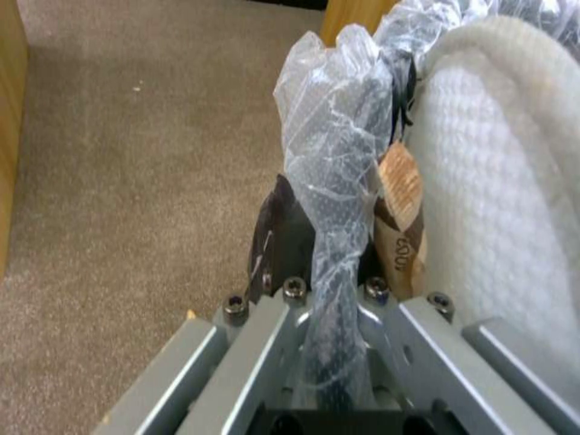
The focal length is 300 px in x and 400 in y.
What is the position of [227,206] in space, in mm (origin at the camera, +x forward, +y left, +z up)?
(493, 101, 16)

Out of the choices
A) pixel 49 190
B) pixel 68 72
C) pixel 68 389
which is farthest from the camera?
pixel 68 72

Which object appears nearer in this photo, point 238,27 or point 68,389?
point 68,389

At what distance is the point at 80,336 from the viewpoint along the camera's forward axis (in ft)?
1.102

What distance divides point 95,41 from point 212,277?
499mm

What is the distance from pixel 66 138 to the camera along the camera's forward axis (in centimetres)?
47.0

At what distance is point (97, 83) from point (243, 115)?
280mm

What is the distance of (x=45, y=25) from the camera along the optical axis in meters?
0.610

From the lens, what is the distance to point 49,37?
58.4 cm

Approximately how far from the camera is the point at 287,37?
0.890m

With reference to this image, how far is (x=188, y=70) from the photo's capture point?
2.162 ft

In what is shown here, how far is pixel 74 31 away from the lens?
2.027 ft

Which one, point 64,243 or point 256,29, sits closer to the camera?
point 64,243

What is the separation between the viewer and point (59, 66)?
55.1cm

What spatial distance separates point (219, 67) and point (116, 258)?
441 mm

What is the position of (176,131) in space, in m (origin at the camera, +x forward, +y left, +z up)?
(0.550, 0.208, 0.124)

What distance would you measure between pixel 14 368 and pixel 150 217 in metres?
0.196
